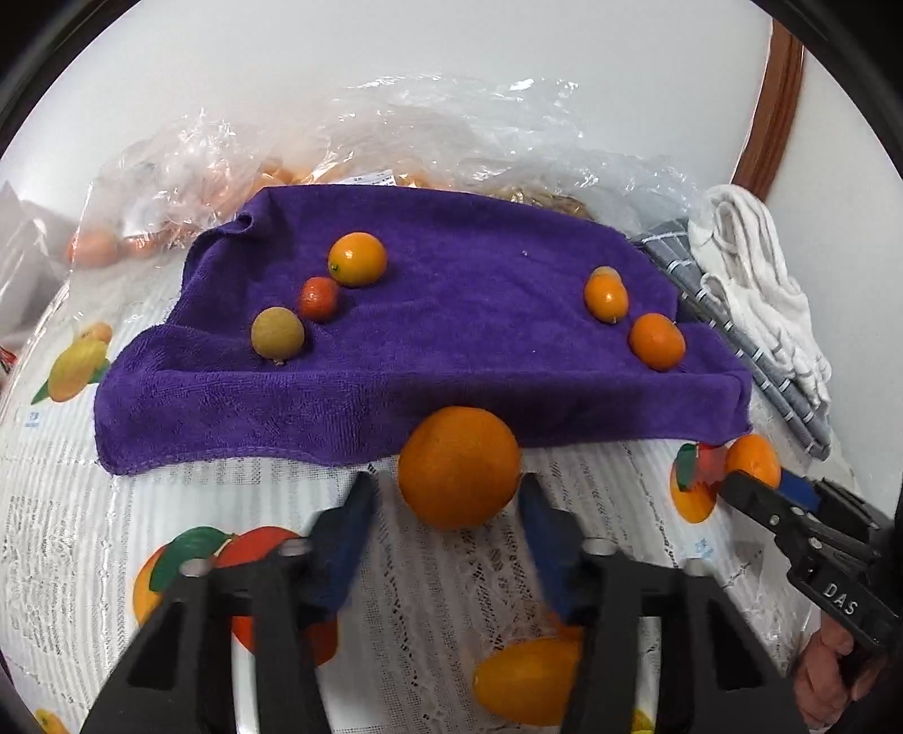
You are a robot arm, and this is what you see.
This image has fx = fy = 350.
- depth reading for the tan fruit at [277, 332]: 0.140 meters
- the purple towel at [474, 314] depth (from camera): 0.199 meters
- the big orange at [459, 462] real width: 0.040 meters
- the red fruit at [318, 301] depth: 0.160 meters
